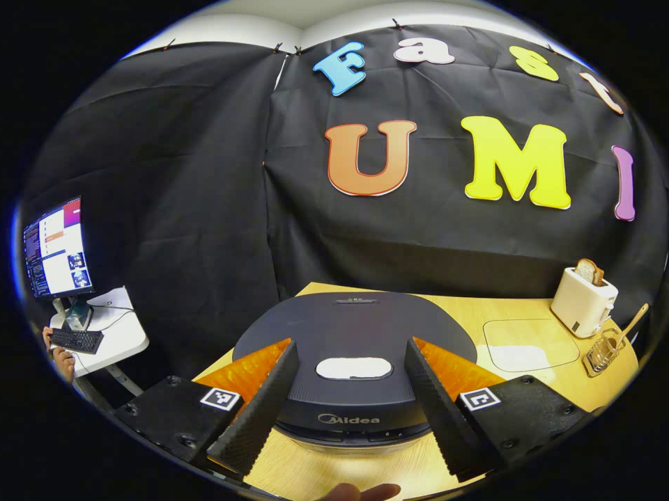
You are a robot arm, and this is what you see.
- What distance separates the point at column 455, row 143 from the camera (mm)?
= 471
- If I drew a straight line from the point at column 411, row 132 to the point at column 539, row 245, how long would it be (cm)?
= 52.5
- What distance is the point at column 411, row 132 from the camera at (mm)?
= 533
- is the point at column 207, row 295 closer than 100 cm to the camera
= Yes.
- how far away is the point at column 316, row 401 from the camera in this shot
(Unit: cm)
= 10.0
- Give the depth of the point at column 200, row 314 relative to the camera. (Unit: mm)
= 734
